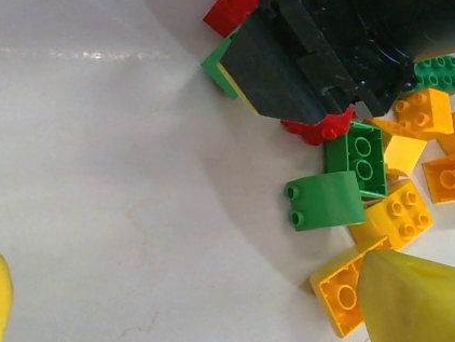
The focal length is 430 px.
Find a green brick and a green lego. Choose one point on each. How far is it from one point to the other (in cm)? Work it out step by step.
Green brick: pixel (439, 72), depth: about 33.6 cm
Green lego: pixel (326, 200), depth: about 25.3 cm
Gap across the image: about 14.7 cm
Depth gap = 33.6 - 25.3 = 8.3 cm
Distance = sqrt(gap across the image^2 + depth gap^2) = sqrt(14.7^2 + 8.3^2) = 16.9 cm
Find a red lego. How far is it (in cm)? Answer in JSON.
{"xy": [333, 127], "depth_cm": 26.7}
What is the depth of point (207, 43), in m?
0.29
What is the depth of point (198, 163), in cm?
25.8
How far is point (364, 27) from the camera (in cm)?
16.2
